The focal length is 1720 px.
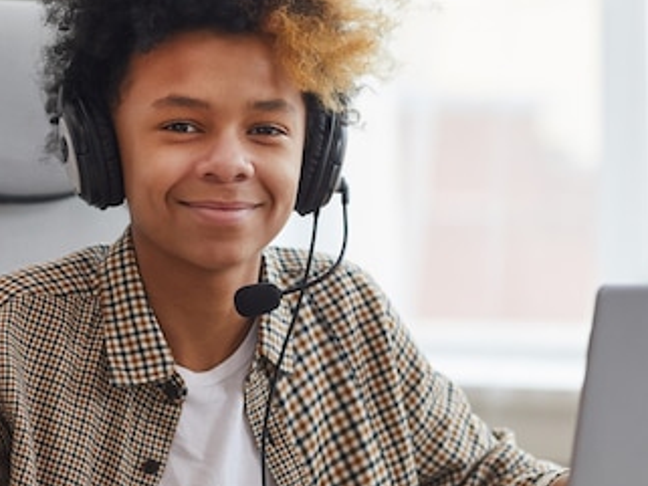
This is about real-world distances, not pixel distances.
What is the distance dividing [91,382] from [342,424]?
0.72 ft

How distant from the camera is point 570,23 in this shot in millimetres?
2807

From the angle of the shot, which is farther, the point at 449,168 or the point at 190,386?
the point at 449,168

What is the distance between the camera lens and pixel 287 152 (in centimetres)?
136

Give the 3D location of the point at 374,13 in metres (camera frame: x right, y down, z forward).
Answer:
(0.04, -0.18, 1.38)

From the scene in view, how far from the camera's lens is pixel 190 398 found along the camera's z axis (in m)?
1.38

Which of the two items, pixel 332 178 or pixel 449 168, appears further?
pixel 449 168

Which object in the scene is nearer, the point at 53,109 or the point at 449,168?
the point at 53,109

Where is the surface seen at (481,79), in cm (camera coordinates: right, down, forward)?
(27, -28, 295)

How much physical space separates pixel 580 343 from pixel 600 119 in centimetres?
36

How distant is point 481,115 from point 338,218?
351 millimetres

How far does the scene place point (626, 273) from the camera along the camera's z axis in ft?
8.84

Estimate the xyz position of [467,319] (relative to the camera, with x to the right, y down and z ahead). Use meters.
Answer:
(0.25, 0.13, 3.02)

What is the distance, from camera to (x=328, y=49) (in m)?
1.34

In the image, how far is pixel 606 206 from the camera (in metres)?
2.71

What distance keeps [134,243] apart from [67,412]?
17cm

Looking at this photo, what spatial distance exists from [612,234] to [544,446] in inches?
16.1

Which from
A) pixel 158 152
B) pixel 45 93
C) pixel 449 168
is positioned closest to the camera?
pixel 158 152

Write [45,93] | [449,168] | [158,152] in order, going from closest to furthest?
[158,152]
[45,93]
[449,168]

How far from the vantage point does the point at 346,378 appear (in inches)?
56.9

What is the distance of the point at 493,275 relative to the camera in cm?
301

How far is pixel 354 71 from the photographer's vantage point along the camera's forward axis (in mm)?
1361

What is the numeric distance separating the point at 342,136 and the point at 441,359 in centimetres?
150
